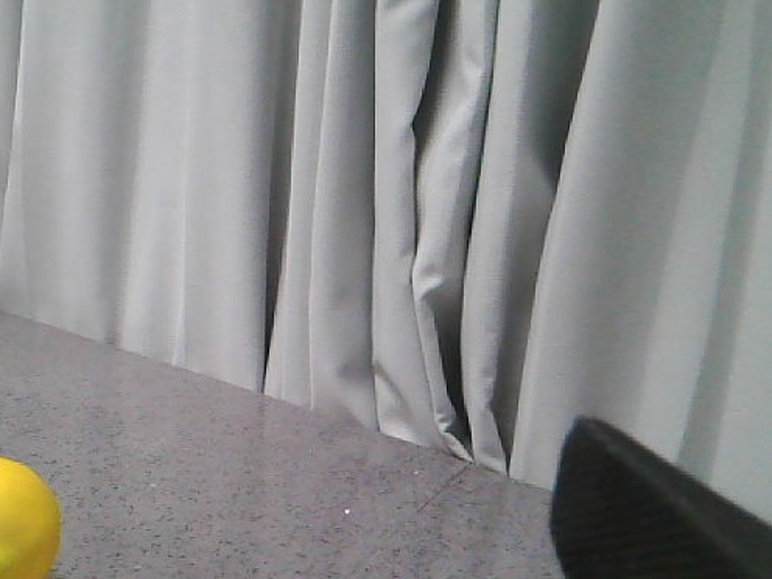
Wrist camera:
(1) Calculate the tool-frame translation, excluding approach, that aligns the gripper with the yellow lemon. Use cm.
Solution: Left by 10.8 cm; down by 15.0 cm
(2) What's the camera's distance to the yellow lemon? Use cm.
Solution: 32.0 cm
